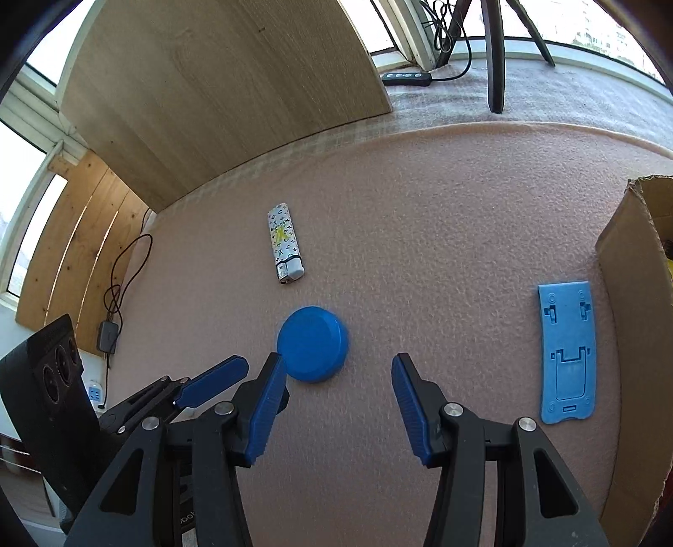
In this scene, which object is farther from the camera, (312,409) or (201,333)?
(201,333)

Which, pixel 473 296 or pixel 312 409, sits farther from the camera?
pixel 312 409

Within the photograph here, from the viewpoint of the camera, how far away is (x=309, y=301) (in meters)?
0.19

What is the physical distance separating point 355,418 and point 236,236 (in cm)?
22.2

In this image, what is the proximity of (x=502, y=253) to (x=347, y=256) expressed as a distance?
0.11 m

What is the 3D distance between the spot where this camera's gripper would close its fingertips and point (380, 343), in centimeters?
3.6

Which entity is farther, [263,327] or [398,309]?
[263,327]

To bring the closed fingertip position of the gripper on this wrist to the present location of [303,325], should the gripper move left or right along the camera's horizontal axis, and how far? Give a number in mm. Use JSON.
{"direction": "left", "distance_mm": 23}

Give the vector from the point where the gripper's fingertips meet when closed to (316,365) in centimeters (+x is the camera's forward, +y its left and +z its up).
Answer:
(2.7, 1.5, -0.9)

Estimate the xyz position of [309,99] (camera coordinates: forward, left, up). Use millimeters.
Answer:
(230, 31, 216)

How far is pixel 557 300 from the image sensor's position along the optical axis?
10.5 cm

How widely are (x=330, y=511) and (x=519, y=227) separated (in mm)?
223

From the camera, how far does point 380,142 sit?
213mm

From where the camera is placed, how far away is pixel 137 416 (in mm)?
116

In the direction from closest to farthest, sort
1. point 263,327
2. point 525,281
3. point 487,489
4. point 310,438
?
point 487,489, point 525,281, point 310,438, point 263,327

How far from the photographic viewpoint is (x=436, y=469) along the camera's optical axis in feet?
0.37

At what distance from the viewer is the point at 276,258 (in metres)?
0.21

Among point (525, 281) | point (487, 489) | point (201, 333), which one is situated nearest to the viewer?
point (487, 489)

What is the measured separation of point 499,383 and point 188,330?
0.29 metres

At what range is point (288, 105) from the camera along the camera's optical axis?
0.790 feet

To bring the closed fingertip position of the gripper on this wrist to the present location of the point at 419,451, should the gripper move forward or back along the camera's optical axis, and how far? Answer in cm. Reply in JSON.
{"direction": "back", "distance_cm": 6.3}

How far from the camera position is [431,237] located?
0.16 meters

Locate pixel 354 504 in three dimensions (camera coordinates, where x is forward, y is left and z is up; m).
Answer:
(0.123, -0.011, -0.133)

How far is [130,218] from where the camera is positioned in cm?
48.3

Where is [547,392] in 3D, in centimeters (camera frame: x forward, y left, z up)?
(9.5, -11.0, -5.3)

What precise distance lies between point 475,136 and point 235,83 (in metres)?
0.27

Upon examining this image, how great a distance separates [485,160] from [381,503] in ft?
0.81
